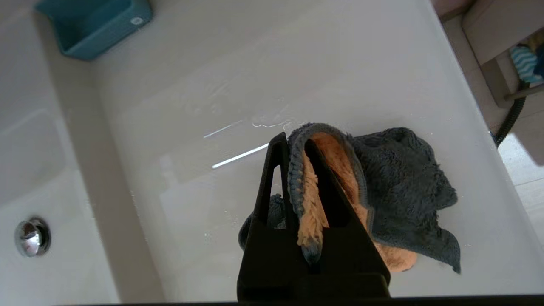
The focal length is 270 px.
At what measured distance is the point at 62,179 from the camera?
0.43 metres

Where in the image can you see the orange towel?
(399, 182)

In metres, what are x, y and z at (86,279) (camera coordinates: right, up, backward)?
(-0.290, -0.194, -0.422)

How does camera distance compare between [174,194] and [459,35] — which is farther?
[459,35]

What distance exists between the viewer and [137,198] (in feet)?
1.18

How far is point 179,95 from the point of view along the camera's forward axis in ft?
1.10

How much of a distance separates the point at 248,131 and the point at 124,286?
0.22 metres

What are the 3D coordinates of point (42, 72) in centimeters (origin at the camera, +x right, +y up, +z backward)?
(-26.1, 9.3, -30.7)

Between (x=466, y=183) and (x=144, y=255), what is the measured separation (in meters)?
0.36

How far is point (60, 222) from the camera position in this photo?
43.6cm

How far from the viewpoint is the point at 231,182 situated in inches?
12.38

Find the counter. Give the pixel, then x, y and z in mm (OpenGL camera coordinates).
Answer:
[238, 85], at (-39, 78, -310)

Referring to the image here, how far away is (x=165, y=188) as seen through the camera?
0.34 meters

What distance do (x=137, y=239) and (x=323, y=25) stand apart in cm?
33.2

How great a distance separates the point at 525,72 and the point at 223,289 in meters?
0.94

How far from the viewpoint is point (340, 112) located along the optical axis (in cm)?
27.4

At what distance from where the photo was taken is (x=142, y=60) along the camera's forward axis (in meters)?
0.35

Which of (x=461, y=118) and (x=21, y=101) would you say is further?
(x=21, y=101)
